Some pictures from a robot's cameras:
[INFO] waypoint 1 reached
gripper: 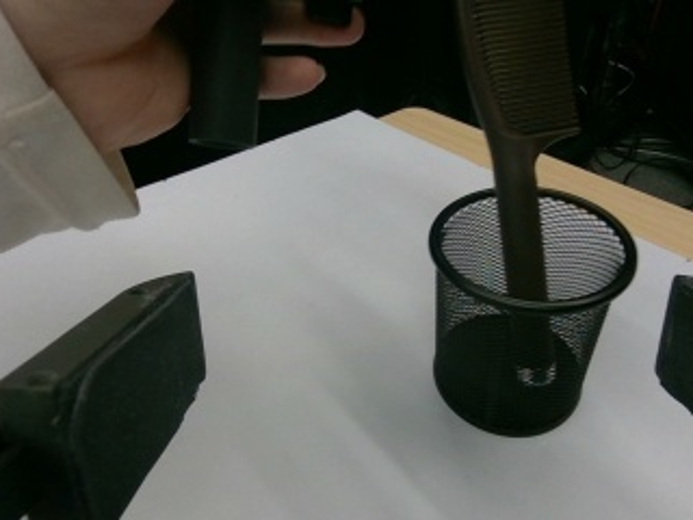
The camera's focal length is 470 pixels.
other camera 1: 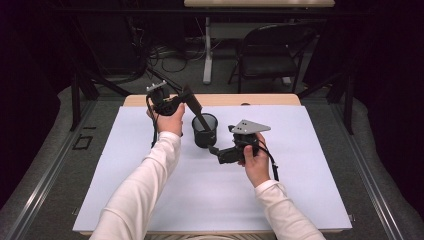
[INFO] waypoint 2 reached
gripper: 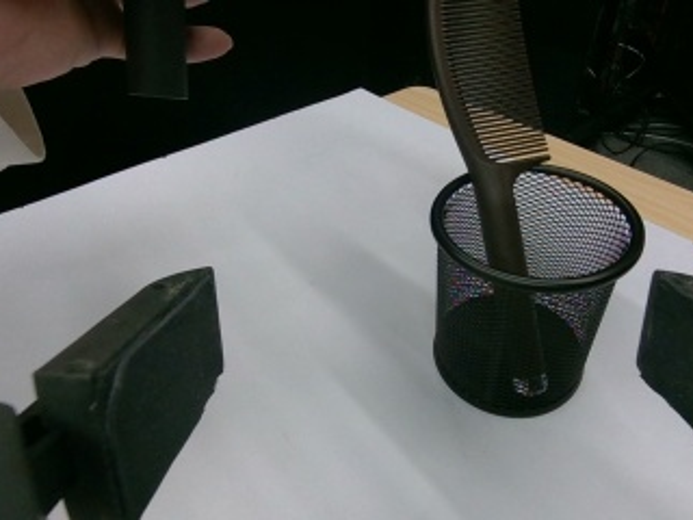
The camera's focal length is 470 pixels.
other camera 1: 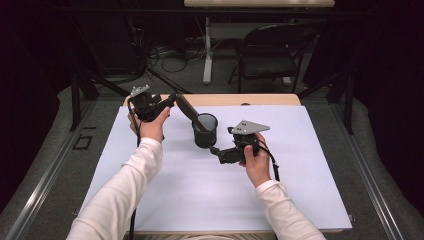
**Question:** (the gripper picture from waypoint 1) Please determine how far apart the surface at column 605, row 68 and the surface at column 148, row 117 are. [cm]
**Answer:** That's roughly 181.9 cm.

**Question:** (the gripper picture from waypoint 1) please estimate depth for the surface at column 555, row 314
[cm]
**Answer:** Approximately 17.3 cm.

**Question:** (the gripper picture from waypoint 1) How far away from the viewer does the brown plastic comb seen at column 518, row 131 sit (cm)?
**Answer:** It's 18.8 cm away.

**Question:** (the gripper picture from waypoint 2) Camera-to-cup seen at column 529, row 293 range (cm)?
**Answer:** Close to 17.4 cm.

